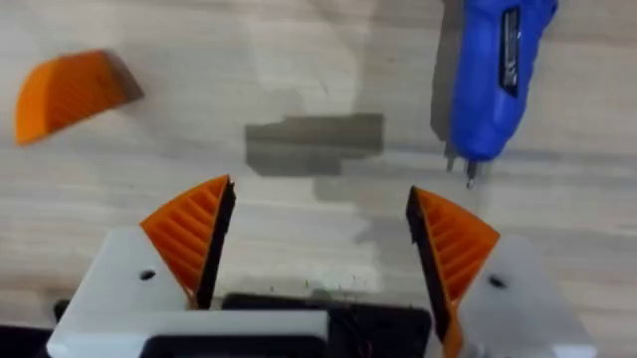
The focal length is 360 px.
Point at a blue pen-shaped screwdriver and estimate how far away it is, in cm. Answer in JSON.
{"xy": [493, 70], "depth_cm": 22.8}
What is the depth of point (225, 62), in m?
0.27
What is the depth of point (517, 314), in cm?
13.0
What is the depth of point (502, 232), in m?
0.33
